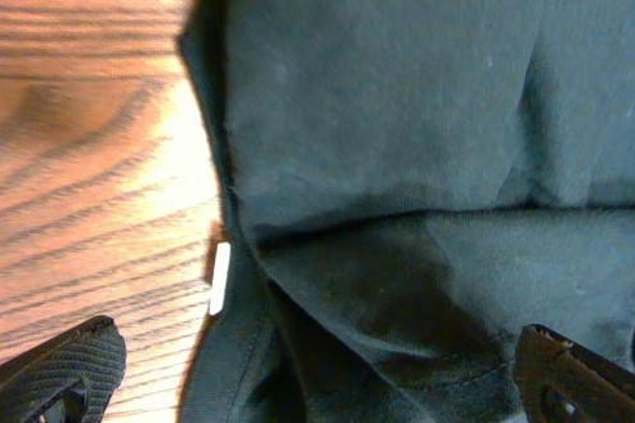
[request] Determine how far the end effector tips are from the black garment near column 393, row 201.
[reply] 5.8 cm
